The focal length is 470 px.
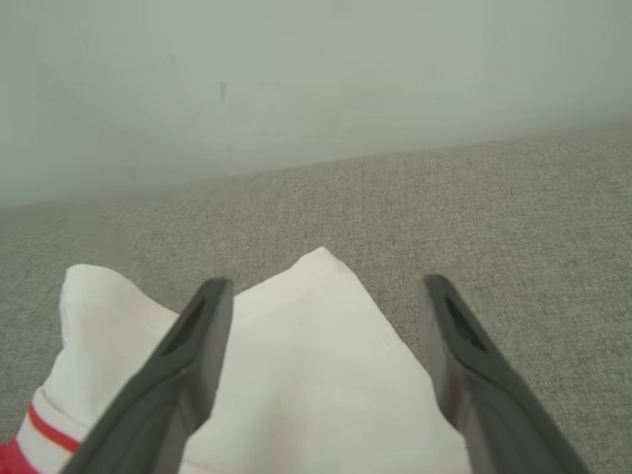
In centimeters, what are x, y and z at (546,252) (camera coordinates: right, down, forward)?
(9.2, 0.6, 18.1)

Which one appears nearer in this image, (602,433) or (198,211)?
(602,433)

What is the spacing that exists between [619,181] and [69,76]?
0.395 metres

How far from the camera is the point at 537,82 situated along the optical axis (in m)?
0.377

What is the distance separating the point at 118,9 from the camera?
0.346 m

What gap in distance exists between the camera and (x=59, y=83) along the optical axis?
38.7cm

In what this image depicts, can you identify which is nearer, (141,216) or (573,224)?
(573,224)

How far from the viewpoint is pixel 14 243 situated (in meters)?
0.217

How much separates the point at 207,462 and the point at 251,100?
32.1 cm

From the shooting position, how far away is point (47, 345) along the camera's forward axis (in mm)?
172

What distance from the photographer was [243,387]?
0.494 feet

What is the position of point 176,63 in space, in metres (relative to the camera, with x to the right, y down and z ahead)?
(-0.110, -0.138, 0.375)

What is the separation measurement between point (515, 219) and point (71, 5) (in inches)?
13.49

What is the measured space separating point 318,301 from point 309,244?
33 millimetres

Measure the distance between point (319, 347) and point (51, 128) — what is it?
372 millimetres

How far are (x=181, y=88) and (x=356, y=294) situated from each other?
291mm

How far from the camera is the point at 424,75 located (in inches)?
14.89

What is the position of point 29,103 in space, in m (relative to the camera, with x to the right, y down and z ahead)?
(-0.240, -0.113, 0.400)

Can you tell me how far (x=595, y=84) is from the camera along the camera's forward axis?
1.231 ft

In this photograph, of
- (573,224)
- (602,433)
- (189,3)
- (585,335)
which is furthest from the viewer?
(189,3)

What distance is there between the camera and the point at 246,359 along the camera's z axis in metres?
0.158

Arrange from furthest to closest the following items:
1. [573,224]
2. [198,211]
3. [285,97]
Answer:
[285,97], [198,211], [573,224]

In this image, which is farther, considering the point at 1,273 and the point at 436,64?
the point at 436,64
